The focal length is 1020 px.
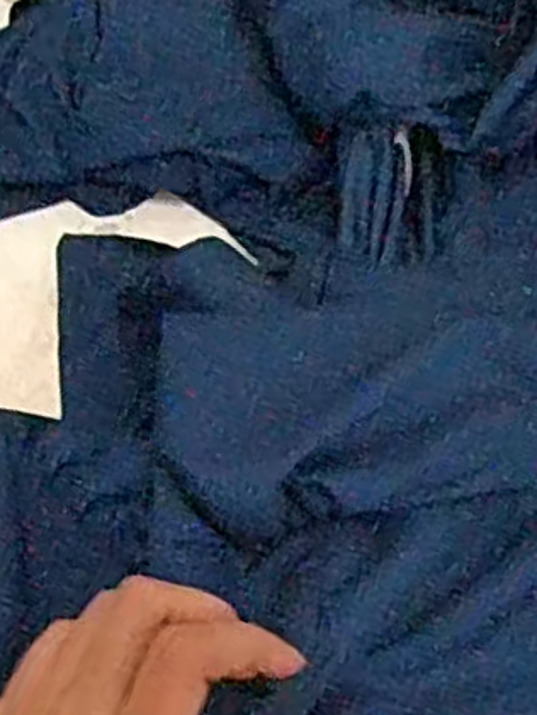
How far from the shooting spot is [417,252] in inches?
21.01

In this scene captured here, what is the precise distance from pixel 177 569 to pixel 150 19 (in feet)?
1.10

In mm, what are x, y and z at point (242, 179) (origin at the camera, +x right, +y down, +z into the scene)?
(-16, -99, 573)

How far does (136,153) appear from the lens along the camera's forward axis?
581 millimetres

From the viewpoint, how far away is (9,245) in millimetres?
564

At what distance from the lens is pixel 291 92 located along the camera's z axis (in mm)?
568

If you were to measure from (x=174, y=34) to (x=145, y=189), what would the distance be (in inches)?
3.47

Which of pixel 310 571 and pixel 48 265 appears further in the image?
pixel 48 265

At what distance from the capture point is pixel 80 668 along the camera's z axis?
0.29 meters

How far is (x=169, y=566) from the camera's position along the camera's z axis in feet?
1.32

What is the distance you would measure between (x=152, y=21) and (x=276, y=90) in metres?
0.09

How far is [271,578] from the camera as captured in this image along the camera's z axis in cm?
39.1

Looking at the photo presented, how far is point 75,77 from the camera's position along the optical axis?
0.58 metres

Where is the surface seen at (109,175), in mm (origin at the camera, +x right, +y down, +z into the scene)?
(-91, -103, 581)

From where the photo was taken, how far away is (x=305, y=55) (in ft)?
1.87

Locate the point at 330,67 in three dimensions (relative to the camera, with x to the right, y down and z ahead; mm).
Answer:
(33, -158, 566)

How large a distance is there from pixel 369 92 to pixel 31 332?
0.22 m

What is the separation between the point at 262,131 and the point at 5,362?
0.625 ft

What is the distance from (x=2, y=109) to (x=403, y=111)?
225mm
